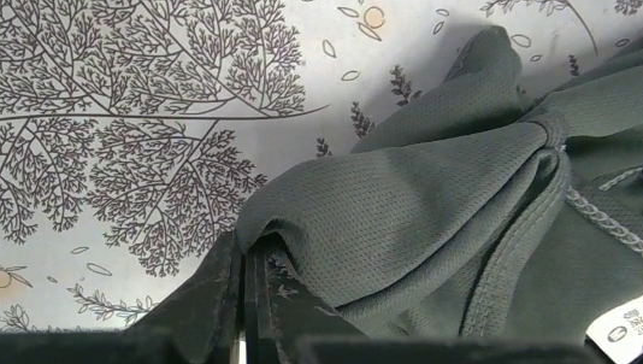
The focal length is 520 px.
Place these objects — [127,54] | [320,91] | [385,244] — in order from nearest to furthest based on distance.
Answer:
[385,244] < [127,54] < [320,91]

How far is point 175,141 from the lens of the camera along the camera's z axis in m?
0.172

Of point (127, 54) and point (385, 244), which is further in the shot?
point (127, 54)

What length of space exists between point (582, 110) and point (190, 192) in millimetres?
131

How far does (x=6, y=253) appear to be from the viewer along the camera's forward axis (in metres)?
0.163

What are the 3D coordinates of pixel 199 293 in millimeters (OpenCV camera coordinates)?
(-22, 20, 92)

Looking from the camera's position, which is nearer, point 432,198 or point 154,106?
point 432,198

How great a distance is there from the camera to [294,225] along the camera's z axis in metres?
0.129

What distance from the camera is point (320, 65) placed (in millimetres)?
181

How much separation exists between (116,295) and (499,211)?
12.9 centimetres

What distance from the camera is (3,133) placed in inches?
6.12

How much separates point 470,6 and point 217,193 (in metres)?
0.112

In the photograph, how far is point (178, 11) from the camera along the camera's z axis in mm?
163

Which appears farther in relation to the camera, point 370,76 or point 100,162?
point 370,76

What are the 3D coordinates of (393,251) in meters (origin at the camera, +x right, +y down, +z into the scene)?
(0.018, 0.018, 0.139)

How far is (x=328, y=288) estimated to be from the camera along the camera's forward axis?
0.132 metres

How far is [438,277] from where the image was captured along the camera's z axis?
0.145 metres

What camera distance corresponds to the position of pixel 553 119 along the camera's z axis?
0.541 ft

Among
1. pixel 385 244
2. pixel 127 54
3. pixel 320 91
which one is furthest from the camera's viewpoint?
pixel 320 91

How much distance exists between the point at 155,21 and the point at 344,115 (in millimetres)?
72

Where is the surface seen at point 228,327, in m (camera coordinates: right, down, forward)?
(-0.015, 0.022, 0.079)

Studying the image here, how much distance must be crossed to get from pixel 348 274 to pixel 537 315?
0.081 m

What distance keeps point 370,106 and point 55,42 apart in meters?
0.108
